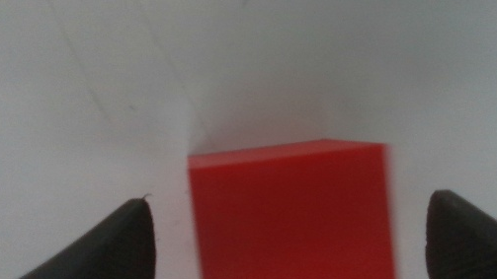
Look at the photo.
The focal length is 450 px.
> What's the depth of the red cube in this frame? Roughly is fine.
It's 0.12 meters away.
